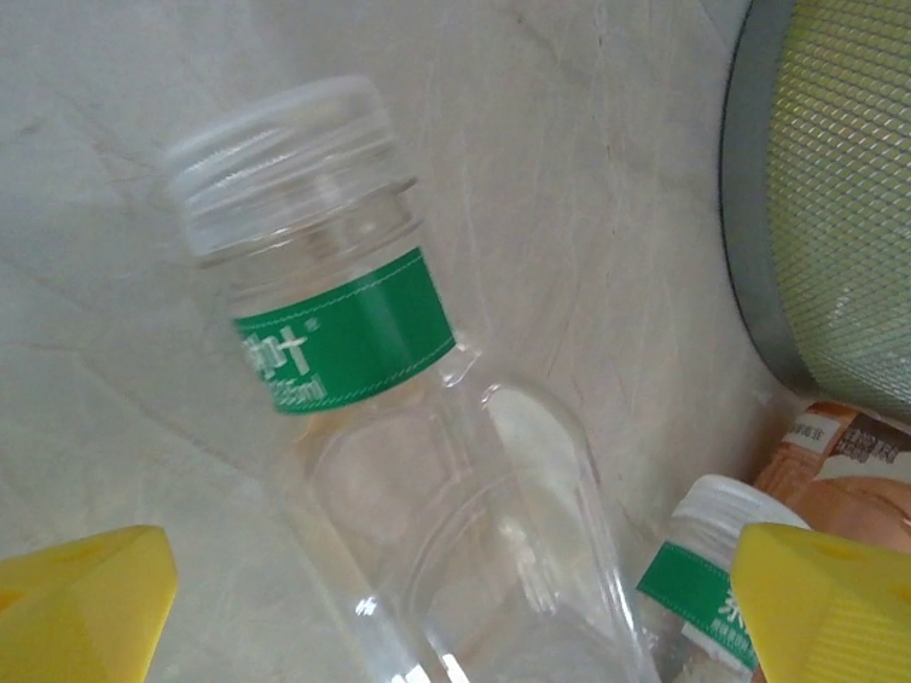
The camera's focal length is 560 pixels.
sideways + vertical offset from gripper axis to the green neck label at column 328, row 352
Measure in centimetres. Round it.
left by 2 cm; up by 3 cm
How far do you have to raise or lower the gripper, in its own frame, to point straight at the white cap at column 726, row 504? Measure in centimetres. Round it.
down by 5 cm
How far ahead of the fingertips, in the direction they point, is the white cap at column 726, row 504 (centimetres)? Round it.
roughly 7 cm
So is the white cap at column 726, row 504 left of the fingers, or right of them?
right
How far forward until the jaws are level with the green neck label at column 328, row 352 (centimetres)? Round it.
roughly 1 cm
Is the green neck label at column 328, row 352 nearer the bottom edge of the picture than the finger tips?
no
